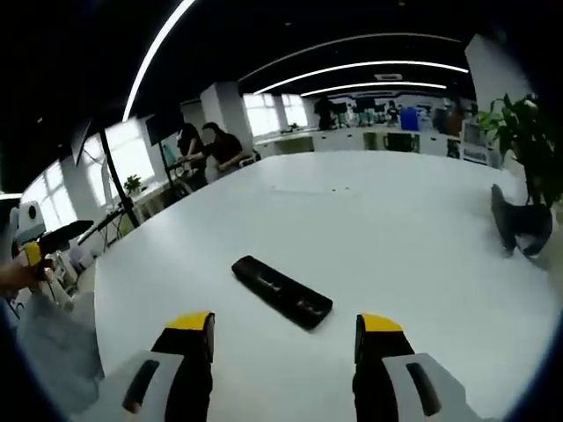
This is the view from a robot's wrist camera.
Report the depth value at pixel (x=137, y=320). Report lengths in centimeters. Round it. About 20 cm.
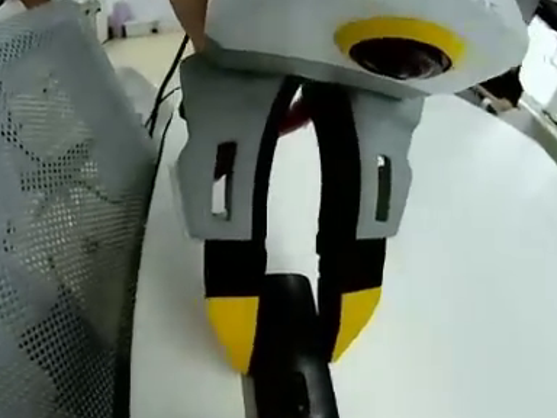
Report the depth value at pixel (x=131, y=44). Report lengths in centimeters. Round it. About 269 cm.
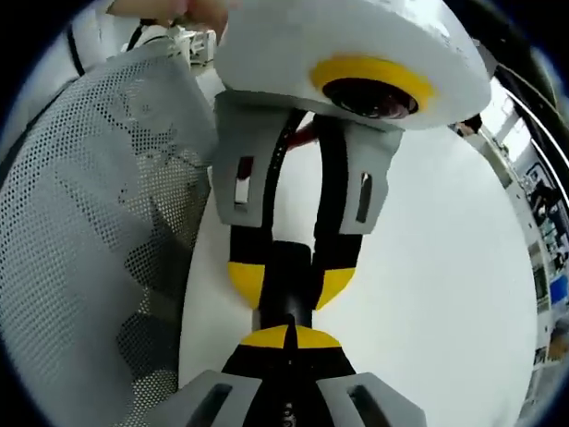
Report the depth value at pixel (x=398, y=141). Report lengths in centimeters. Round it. About 8 cm.
